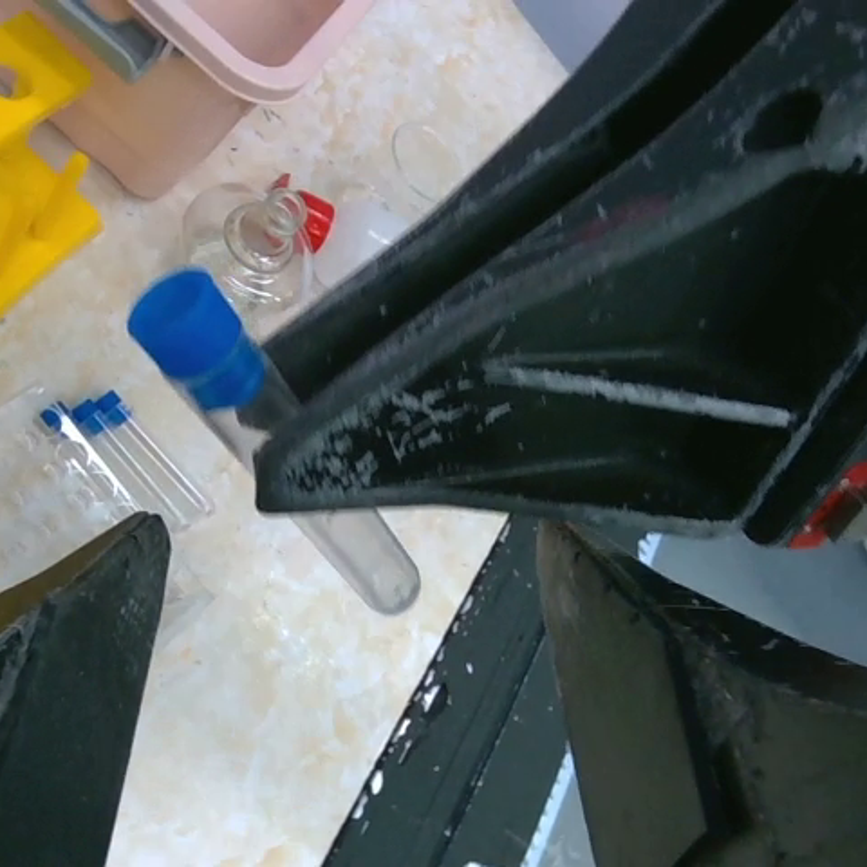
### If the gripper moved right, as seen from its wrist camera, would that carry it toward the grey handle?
no

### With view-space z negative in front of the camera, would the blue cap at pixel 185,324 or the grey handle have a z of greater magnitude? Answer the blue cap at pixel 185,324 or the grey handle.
the grey handle

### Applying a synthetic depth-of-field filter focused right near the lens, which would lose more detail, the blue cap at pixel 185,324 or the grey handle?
the grey handle

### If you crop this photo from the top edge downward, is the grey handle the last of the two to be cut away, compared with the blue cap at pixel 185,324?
no

